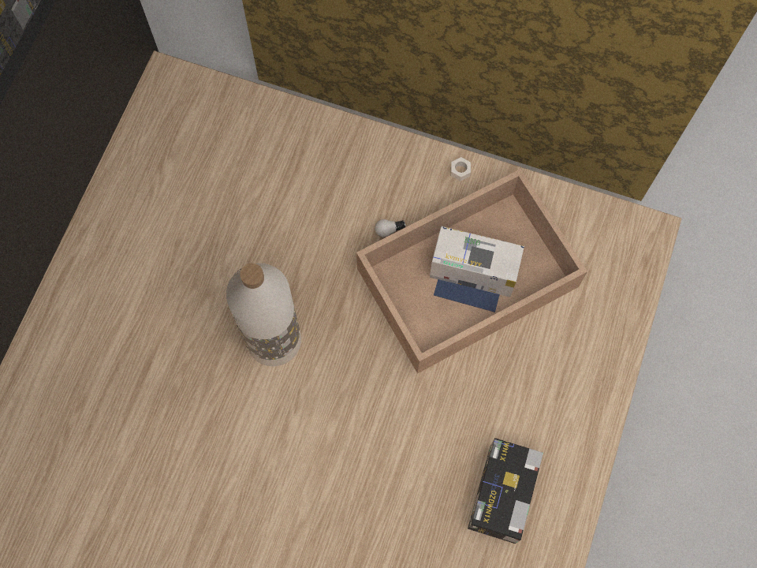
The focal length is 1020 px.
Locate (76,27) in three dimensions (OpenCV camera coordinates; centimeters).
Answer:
(-44.1, -37.5, 149.7)

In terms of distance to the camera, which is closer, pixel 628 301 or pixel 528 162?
pixel 628 301

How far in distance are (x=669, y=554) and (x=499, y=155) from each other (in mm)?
993

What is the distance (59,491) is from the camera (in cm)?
155.2

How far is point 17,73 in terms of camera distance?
4.521 ft

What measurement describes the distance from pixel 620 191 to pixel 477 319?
0.946 meters

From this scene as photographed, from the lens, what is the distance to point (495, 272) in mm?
1586

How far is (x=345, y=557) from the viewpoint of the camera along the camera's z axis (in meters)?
1.522

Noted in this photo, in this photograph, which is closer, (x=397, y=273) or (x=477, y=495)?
(x=477, y=495)

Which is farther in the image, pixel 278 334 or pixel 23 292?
pixel 23 292

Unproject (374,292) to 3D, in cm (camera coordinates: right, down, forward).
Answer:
(-0.7, 1.3, 162.5)

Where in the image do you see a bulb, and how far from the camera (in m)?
(388, 227), 1.665 m

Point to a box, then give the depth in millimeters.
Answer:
[476, 261], 1592 millimeters

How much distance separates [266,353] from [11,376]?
0.416 meters

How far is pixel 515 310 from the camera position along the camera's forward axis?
5.154ft

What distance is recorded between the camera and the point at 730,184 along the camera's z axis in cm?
246.6

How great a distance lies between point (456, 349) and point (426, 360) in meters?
0.068

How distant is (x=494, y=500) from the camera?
1.484 metres

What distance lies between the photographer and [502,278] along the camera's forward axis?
1583mm
